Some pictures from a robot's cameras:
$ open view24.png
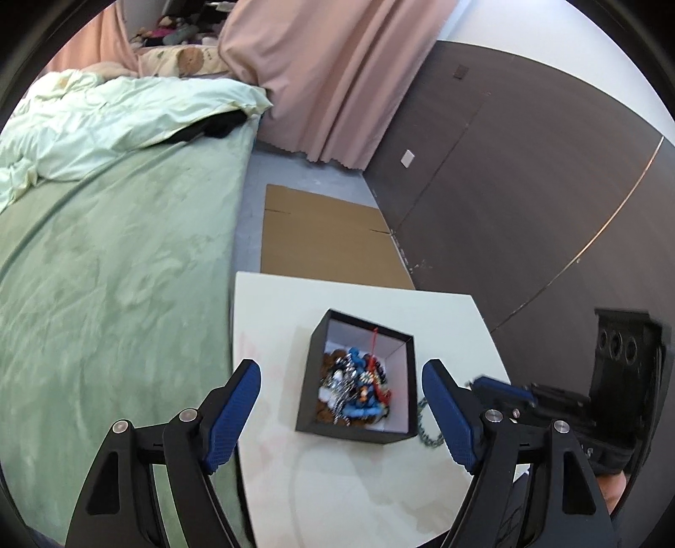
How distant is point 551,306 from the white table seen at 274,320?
Somewhere around 73.3 cm.

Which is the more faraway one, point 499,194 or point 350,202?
Point 350,202, by depth.

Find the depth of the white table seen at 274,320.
It's 28.6 cm away.

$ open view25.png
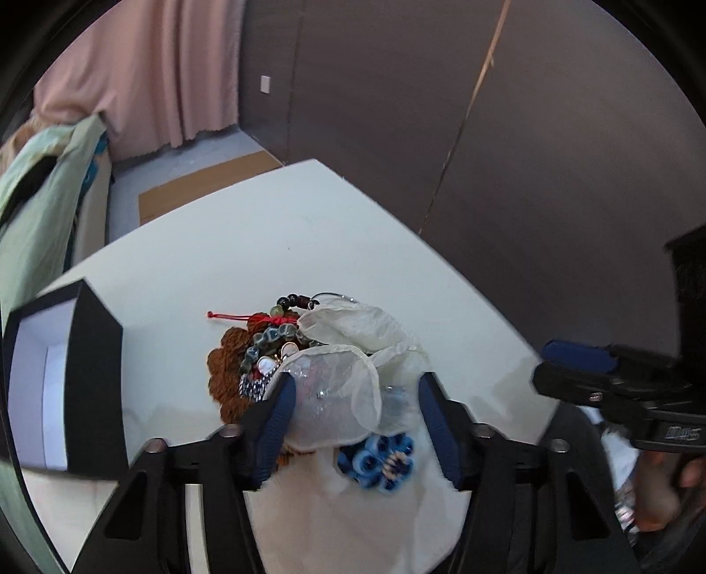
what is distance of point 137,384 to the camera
12.9 cm or so.

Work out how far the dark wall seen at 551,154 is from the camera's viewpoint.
It's roughly 31.9 cm from the lens.

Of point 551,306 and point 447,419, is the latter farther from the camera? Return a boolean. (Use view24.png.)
False

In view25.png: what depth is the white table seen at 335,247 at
Looks like 21.4 cm.

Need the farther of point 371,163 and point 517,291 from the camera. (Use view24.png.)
Farther: point 371,163

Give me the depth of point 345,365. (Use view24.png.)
25.4 cm, roughly.

